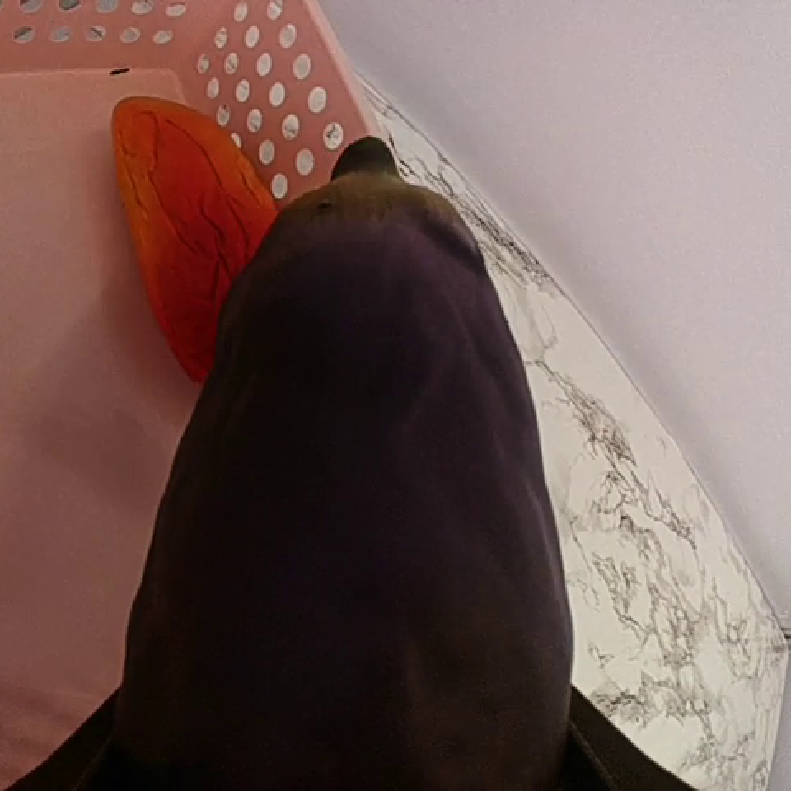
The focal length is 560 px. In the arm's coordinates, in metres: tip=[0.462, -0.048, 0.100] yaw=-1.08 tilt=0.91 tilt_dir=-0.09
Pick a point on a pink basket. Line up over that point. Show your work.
Pink basket: at (279, 73)
Going straight down, the gripper lands at: (181, 639)
Error right in the picture ≈ -0.002 m
Error up in the picture ≈ 0.186 m
Picture right, in the arm's axes = (cos(yaw), sin(yaw)) = (cos(-1.08), sin(-1.08)) = (0.471, -0.882)
Picture up, in the arm's axes = (-sin(yaw), cos(yaw)) = (0.882, 0.471)
Move = error right · picture right + error up · picture up = -0.002 · (0.471, -0.882) + 0.186 · (0.882, 0.471) = (0.163, 0.089) m
New position = tip + move = (0.462, -0.048) + (0.163, 0.089) = (0.625, 0.041) m
Distance to move = √(0.163² + 0.089²) = 0.186 m
Lined up before the move (within 0.02 m)? 0.186 ≥ 0.02, so no
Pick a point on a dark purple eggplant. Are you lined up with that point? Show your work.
Dark purple eggplant: at (360, 526)
Going straight down, the gripper lands at: (181, 639)
Error right in the picture ≈ -0.018 m (measured parallel to the ground, though from here the point appears right of the landing spot)
Error up in the picture ≈ 0.030 m
Picture right, in the arm's axes = (cos(yaw), sin(yaw)) = (cos(-1.08), sin(-1.08)) = (0.471, -0.882)
Picture up, in the arm's axes = (-sin(yaw), cos(yaw)) = (0.882, 0.471)
Move = error right · picture right + error up · picture up = -0.018 · (0.471, -0.882) + 0.030 · (0.882, 0.471) = (0.018, 0.030) m
New position = tip + move = (0.462, -0.048) + (0.018, 0.030) = (0.480, -0.018) m
Distance to move = √(0.018² + 0.030²) = 0.035 m
Lined up (within 0.02 m)? 0.035 ≥ 0.02, so no
